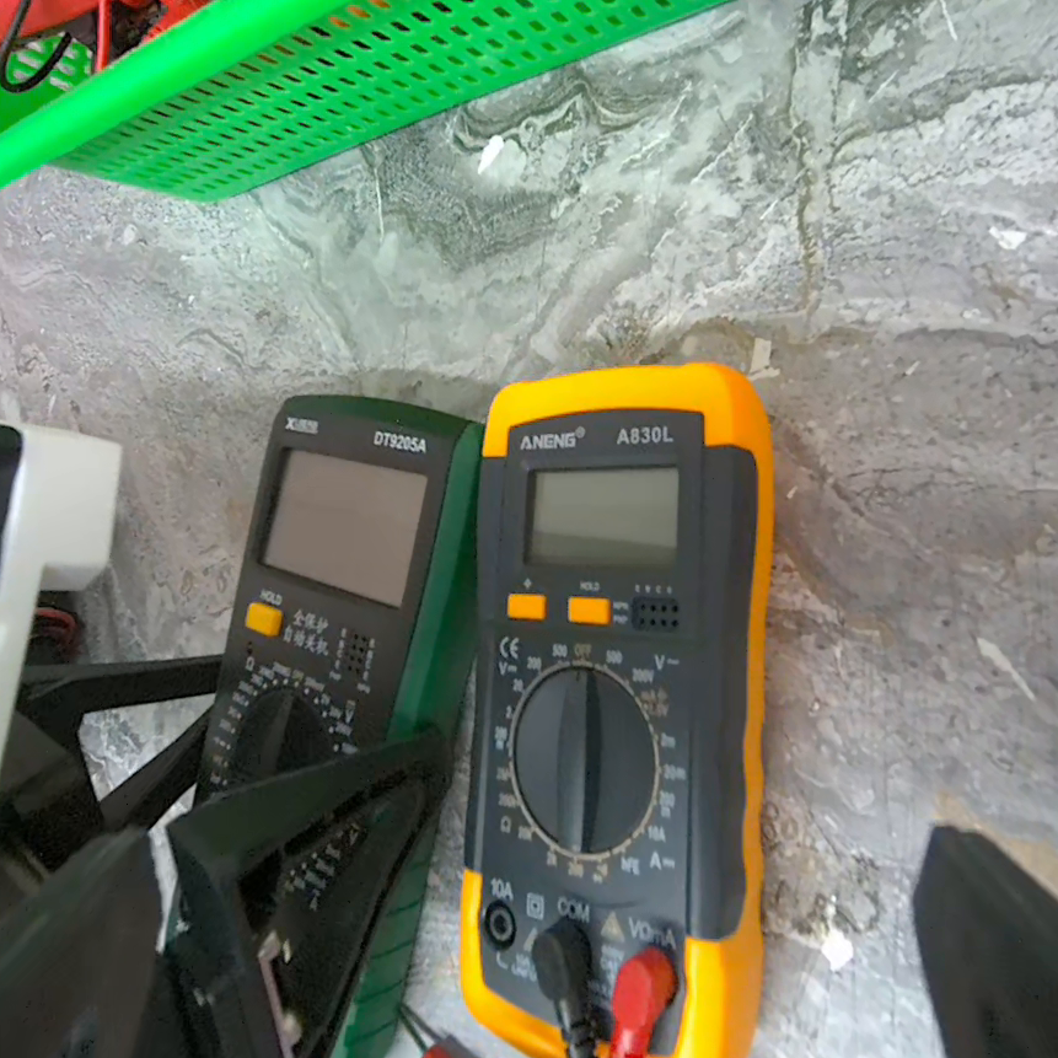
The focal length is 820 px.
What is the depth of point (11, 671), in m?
0.17
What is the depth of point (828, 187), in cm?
21.2
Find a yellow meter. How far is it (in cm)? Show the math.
Position in the image: (613, 709)
Edge pixels: (475, 729), (760, 738)
Size in pixels = √((760 − 475)² + (738 − 729)²) = 285 px
Real size ≈ 6.6 cm
Distance from the camera = focal length × real size / size in pixels = 820 × 6.6 / 285 = 19.0 cm
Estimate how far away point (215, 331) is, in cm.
34.8
